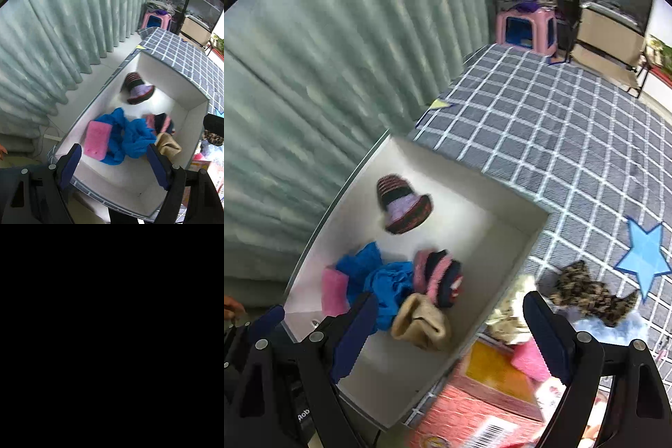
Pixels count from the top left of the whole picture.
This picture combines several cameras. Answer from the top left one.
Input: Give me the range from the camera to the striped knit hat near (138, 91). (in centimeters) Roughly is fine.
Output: 23
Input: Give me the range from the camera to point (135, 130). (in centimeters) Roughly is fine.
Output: 19
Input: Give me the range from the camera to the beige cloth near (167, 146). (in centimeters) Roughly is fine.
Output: 17
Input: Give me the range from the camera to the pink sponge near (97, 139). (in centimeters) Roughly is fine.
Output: 19
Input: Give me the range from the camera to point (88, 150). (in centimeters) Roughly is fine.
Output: 18
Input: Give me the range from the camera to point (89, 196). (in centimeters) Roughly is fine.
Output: 20
